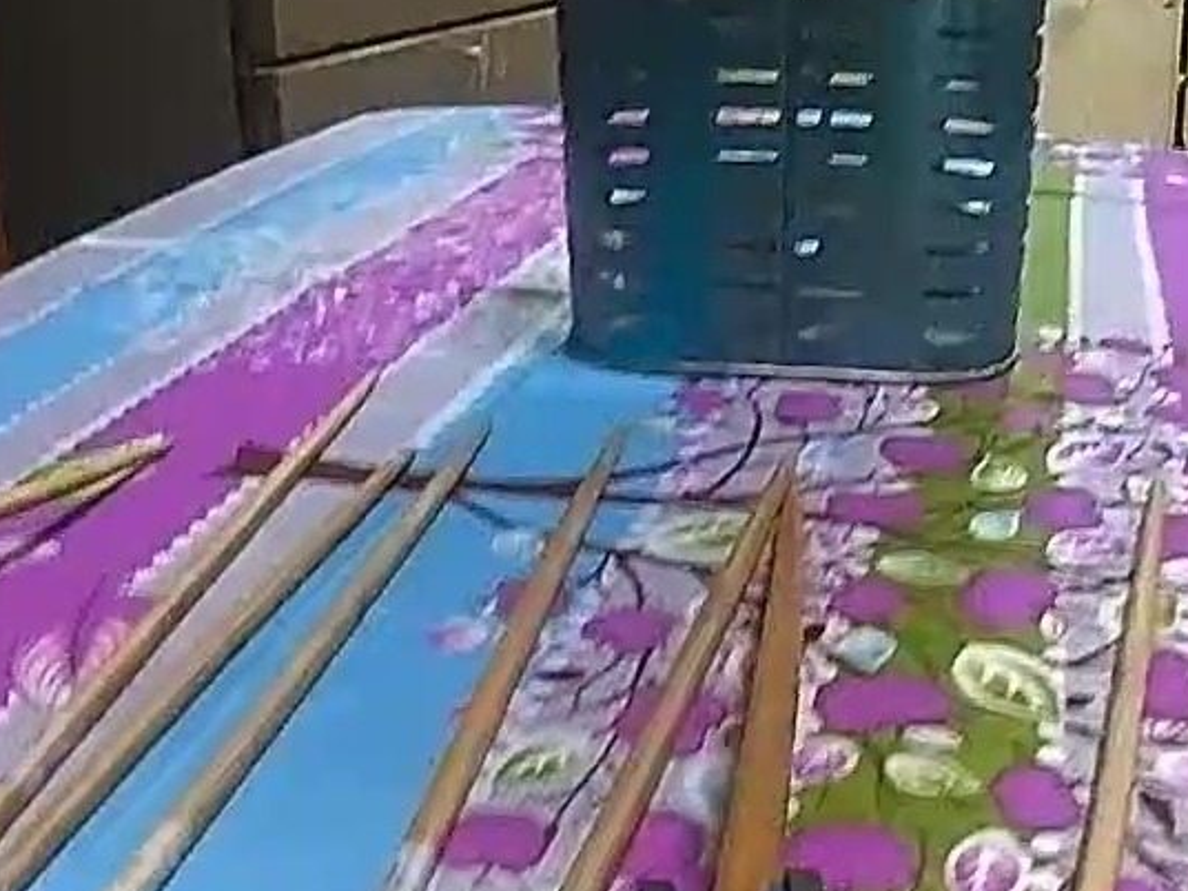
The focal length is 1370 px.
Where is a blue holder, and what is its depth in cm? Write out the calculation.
Location: (801, 156)
Endpoints: (560, 137), (1032, 149)
Size in pixels = sqrt((1032 - 560)**2 + (149 - 137)**2) = 472 px
Real size ~ 14.5 cm
Distance = focal length * real size / size in pixels = 1370 * 14.5 / 472 = 42.1 cm
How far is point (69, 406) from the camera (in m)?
0.42
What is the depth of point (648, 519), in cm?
34.3
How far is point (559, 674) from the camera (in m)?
0.28
